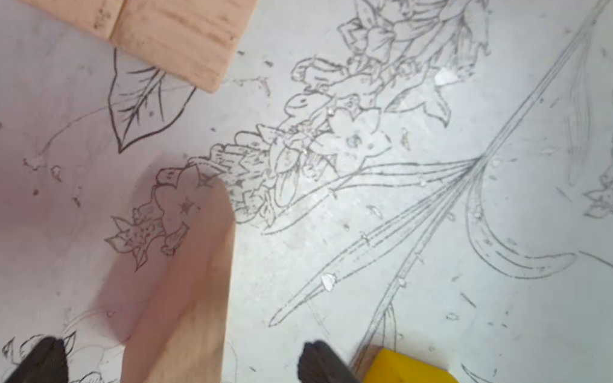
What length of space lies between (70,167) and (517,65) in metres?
0.136

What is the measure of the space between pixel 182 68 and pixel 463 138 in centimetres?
9.1

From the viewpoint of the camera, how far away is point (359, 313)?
156mm

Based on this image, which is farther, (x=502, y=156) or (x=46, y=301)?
(x=502, y=156)

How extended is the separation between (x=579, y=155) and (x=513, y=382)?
0.081 m

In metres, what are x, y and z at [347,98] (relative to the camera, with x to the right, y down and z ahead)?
(0.011, -0.026, 0.127)

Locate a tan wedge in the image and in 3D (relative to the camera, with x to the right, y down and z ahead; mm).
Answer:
(178, 324), at (-33, 31, 103)

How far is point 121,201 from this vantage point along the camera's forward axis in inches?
4.57

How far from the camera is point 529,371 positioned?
0.613ft

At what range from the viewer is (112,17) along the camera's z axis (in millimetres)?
85

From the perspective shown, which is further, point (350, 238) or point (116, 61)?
point (350, 238)

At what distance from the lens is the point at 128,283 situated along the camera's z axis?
12.6cm

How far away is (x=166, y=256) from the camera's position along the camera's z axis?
0.418 feet

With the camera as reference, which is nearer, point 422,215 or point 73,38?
point 73,38

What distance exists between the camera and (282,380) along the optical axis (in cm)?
15.8

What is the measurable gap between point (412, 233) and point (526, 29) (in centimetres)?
6.5

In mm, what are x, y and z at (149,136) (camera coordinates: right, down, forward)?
(-46, -15, 112)

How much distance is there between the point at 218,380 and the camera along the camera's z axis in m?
0.112
